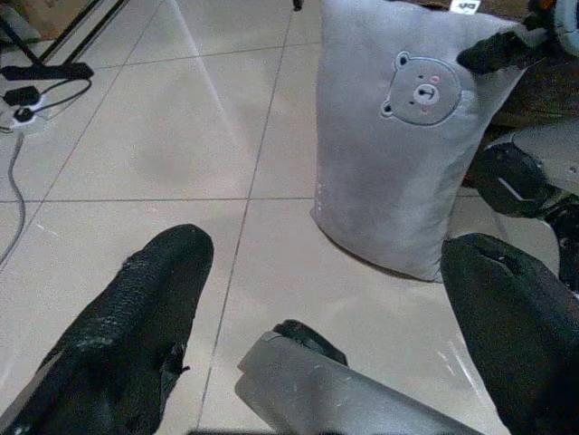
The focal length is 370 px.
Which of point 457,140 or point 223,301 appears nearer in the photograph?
point 457,140

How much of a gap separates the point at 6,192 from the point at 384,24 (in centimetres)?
107.2

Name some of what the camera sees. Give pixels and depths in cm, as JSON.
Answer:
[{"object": "pillow", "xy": [406, 136], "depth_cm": 44.6}]

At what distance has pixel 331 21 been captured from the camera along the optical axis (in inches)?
19.07

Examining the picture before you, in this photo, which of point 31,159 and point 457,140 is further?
point 31,159

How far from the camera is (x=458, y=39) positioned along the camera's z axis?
1.252 feet

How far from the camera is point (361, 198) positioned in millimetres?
554

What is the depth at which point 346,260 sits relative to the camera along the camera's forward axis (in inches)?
27.45

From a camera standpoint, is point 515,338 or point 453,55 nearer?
point 515,338

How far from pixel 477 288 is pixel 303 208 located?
2.294ft

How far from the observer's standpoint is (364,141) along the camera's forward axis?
1.603 feet

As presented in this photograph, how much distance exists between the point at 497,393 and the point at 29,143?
1.356m

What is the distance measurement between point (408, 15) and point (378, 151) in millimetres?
157

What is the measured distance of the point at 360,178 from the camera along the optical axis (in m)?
0.529

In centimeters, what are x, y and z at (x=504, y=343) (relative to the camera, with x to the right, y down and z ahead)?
(4.3, 2.6, 7.6)

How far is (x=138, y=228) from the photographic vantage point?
0.840 metres

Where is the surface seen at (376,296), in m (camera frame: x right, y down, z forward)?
(0.142, 0.142, 0.649)

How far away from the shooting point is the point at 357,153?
507 mm
